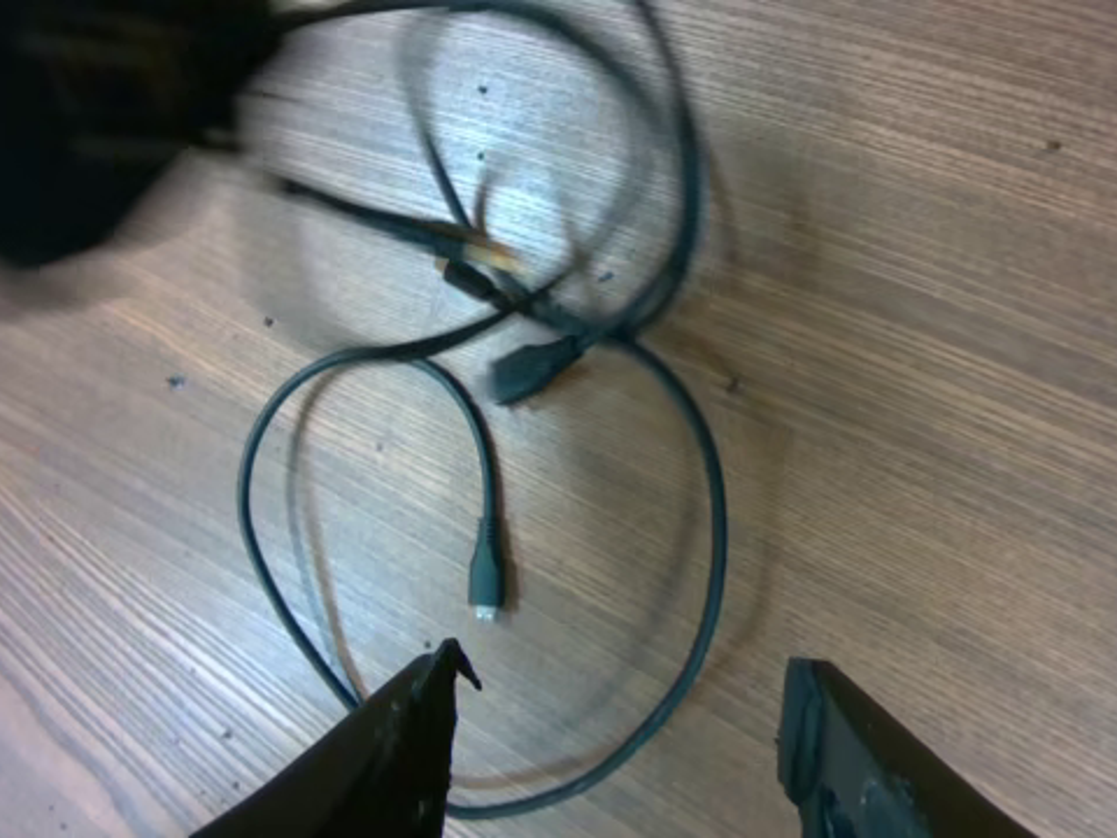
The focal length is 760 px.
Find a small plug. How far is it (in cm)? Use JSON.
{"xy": [487, 566], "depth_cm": 33.3}
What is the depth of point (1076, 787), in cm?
25.9
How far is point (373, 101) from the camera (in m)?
0.357
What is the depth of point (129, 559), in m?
0.418
